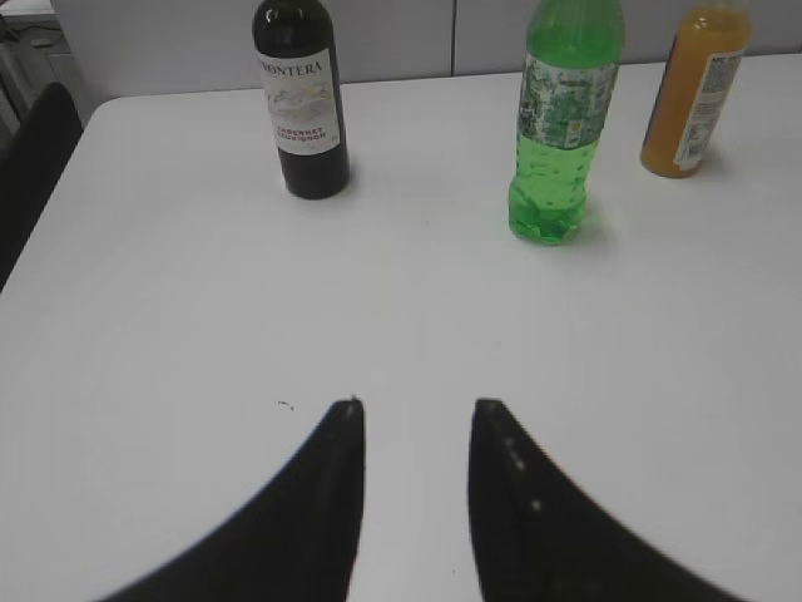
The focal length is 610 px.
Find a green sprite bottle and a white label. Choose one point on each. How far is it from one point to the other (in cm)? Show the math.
Green sprite bottle: at (574, 36), depth ≈ 37.9 cm
White label: at (298, 84), depth ≈ 47.5 cm
Gap in the image plane ≈ 18.5 cm
Depth gap = 47.5 - 37.9 = 9.6 cm
Straight-line distance = √(gap in the image plane² + depth gap²) = √(18.5² + 9.6²) = 20.8 cm
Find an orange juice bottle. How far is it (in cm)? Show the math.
Location: (714, 34)
Edge pixels: (664, 73), (725, 96)
Size in pixels = √((725 - 664)² + (96 - 73)²) = 65 px
Physical size ≈ 5.1 cm
Distance = focal length × physical size / size in pixels = 610 × 5.1 / 65 = 47.9 cm
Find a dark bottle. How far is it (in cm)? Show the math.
Location: (293, 31)
Edge pixels: (266, 102), (339, 93)
Size in pixels = √((339 - 266)² + (102 - 93)²) = 74 px
Physical size ≈ 5.8 cm
Distance = focal length × physical size / size in pixels = 610 × 5.8 / 74 = 47.8 cm
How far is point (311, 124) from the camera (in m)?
0.502
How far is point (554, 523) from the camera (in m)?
0.077
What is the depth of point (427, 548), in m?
0.342
